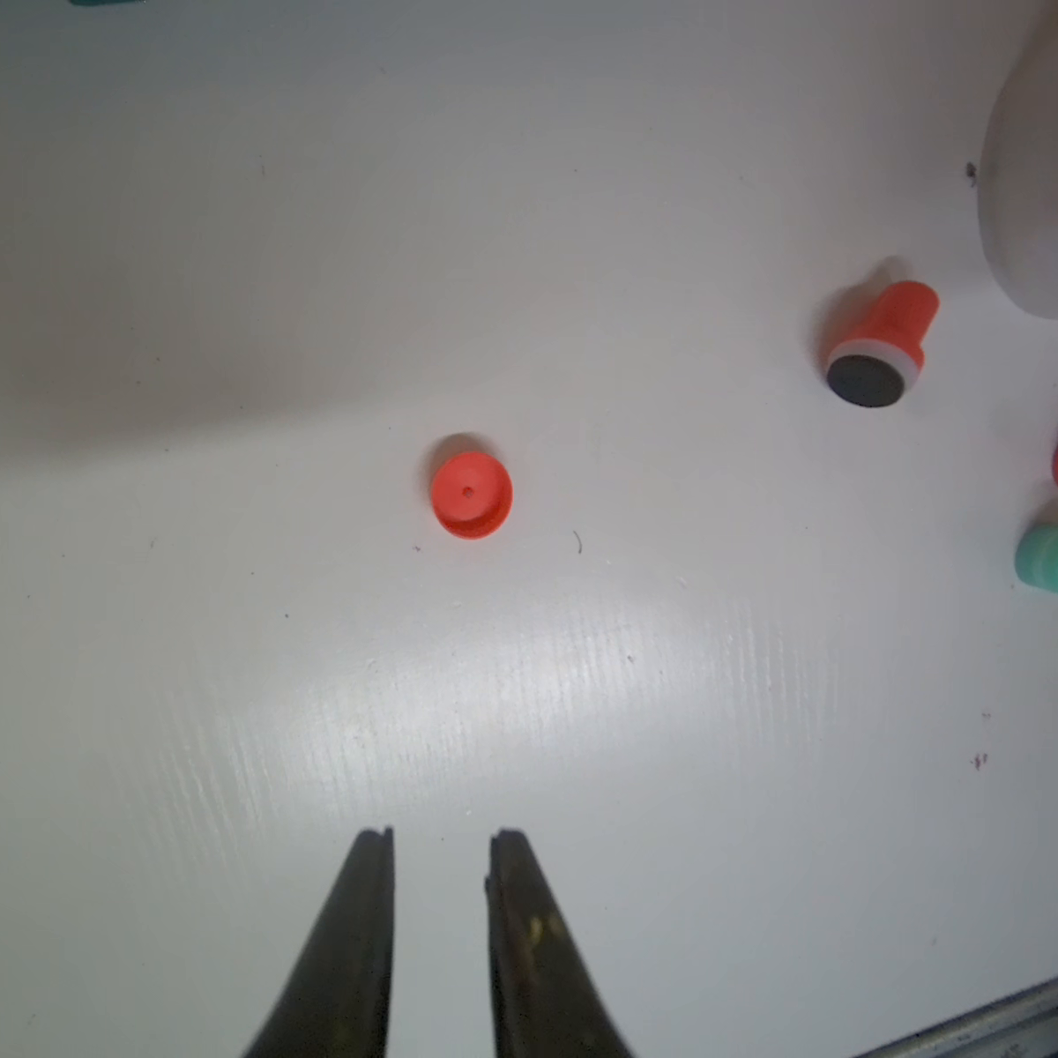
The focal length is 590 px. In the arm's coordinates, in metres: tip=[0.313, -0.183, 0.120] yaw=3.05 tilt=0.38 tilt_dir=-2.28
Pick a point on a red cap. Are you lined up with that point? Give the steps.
Red cap: at (472, 482)
Spot straight below the gripper: (372, 635)
Gap right in the picture ≈ 0.033 m
Gap up in the picture ≈ 0.047 m
Picture right, in the arm's axes = (cos(yaw), sin(yaw)) = (cos(3.05), sin(3.05)) = (-0.996, 0.091)
Picture up, in the arm's axes = (-sin(yaw), cos(yaw)) = (-0.091, -0.996)
Move = gap right * picture right + gap up * picture up = 0.033 * (-0.996, 0.091) + 0.047 * (-0.091, -0.996) = (-0.037, -0.044) m
Goal = tip + move = (0.313, -0.183) + (-0.037, -0.044) = (0.276, -0.227) m
Distance to move = sqrt((-0.037)^2 + (-0.044)^2) = 0.057 m
Lined up (within 0.02 m)? 0.057 >= 0.02, so no
